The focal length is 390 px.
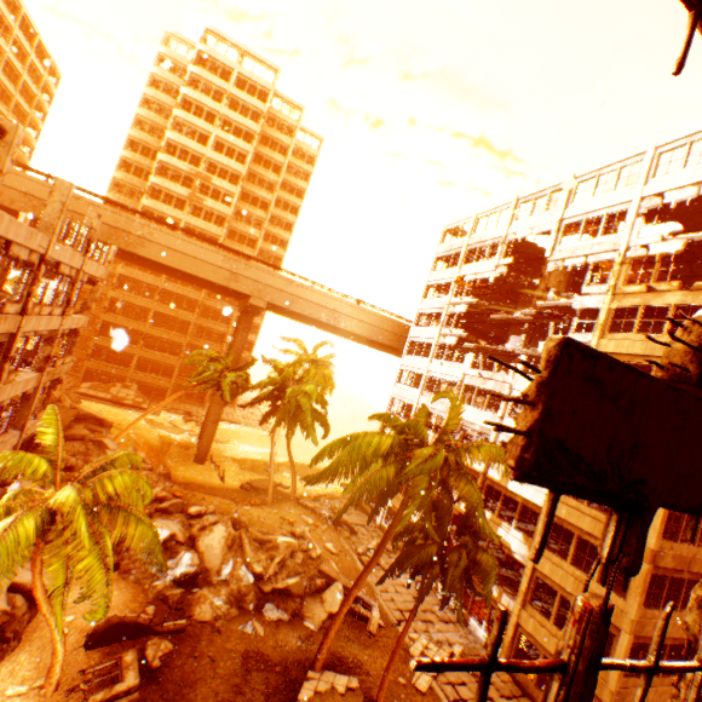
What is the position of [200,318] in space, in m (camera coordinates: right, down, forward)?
(-21.74, -4.70, 56.01)

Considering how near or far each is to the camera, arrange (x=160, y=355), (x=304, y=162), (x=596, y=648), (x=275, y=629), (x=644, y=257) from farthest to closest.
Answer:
(x=304, y=162), (x=160, y=355), (x=644, y=257), (x=275, y=629), (x=596, y=648)

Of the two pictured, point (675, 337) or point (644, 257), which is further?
point (644, 257)

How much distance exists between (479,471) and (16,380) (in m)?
25.6

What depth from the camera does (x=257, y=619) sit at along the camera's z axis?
58.6 ft

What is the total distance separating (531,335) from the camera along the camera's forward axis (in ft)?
107

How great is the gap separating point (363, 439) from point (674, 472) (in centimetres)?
1204

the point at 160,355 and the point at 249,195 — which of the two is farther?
the point at 249,195

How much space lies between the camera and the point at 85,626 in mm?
14226

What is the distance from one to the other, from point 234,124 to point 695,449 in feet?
197

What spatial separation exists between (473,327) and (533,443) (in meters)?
41.7

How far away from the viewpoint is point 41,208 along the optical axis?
3024 cm

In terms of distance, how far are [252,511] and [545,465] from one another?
2847cm

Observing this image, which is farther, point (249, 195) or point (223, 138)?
point (249, 195)

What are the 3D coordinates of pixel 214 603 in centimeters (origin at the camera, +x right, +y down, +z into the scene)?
(-620, 1148, 1769)

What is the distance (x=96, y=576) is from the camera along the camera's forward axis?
9.34 m

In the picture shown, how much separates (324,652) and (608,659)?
56.7 ft

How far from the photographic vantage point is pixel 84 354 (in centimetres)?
5103

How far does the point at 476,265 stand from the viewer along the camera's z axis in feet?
110

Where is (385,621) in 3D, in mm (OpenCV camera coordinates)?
(1917, 14938, 21432)

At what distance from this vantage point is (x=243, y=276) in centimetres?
3603

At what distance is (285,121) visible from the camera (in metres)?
58.3

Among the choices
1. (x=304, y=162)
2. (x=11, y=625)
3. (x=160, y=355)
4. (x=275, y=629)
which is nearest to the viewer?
(x=11, y=625)
